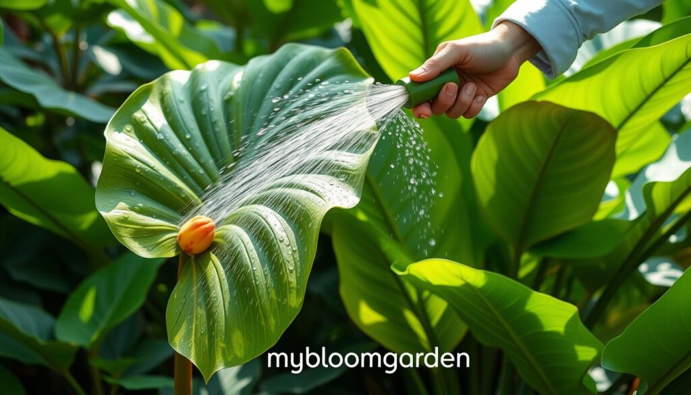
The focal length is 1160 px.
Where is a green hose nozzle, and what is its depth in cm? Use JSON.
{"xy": [426, 87], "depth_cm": 121.4}
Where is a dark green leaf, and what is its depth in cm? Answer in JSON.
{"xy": [542, 171], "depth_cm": 139.3}
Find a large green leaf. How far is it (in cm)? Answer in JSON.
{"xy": [265, 219], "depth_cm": 116.2}
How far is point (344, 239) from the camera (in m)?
1.410
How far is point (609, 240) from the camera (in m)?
1.436
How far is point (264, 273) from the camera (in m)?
1.143
